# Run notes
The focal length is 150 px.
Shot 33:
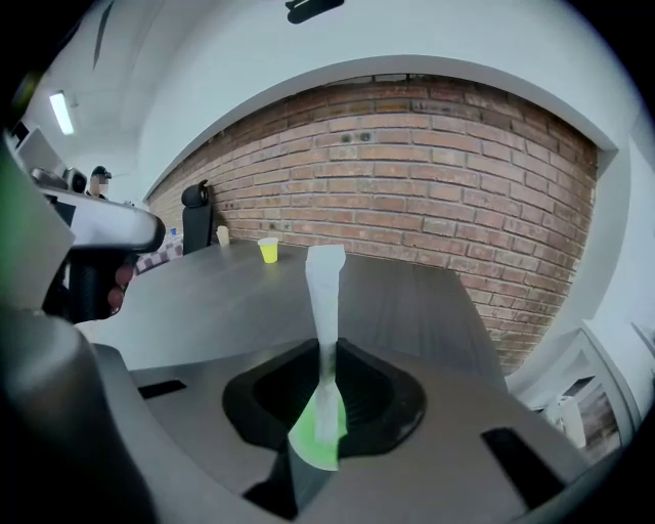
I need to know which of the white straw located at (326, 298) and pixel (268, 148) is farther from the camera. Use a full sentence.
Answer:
Out of the white straw located at (326, 298) and pixel (268, 148), the one further from the camera is pixel (268, 148).
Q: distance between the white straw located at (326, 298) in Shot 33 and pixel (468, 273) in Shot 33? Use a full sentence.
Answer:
Measured in 3D, the distance from the white straw located at (326, 298) in Shot 33 to pixel (468, 273) in Shot 33 is 60.9 cm.
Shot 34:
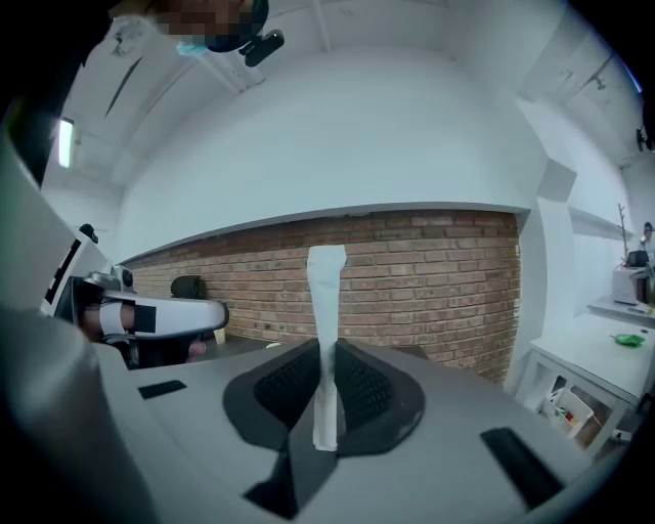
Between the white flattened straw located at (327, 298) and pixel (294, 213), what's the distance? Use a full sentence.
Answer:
As the crow flies, the white flattened straw located at (327, 298) to pixel (294, 213) is 61.5 cm.
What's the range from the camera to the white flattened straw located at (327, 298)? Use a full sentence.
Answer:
The camera sees the white flattened straw located at (327, 298) at a depth of 10.1 cm.
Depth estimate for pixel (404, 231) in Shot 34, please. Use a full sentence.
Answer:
Measured from the camera, pixel (404, 231) in Shot 34 is 67.4 cm away.
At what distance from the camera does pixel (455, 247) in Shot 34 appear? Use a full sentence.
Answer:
Seen from the camera, pixel (455, 247) in Shot 34 lies at a depth of 62.0 cm.
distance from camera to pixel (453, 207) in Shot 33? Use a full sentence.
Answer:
The range from the camera to pixel (453, 207) in Shot 33 is 40.1 cm.
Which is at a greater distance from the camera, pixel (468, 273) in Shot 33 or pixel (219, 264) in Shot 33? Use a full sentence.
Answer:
When pixel (468, 273) in Shot 33 and pixel (219, 264) in Shot 33 are compared by camera distance, the farther is pixel (219, 264) in Shot 33.
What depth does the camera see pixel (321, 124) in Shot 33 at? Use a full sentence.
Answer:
From where the picture was taken, pixel (321, 124) in Shot 33 is about 46.3 cm away.
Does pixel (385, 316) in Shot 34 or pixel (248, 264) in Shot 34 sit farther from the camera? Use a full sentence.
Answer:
Comparing pixel (248, 264) in Shot 34 and pixel (385, 316) in Shot 34, the more distant object is pixel (248, 264) in Shot 34.
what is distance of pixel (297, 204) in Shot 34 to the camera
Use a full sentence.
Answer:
Relative to the camera, pixel (297, 204) in Shot 34 sits at a depth of 64.5 cm.
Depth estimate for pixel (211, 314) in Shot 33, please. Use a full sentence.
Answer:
Seen from the camera, pixel (211, 314) in Shot 33 lies at a depth of 28.9 cm.
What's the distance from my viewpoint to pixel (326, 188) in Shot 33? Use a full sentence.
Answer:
The depth at pixel (326, 188) in Shot 33 is 55.8 cm.
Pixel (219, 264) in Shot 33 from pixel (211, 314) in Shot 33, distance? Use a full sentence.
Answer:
Between pixel (219, 264) in Shot 33 and pixel (211, 314) in Shot 33, the distance is 31.3 cm.
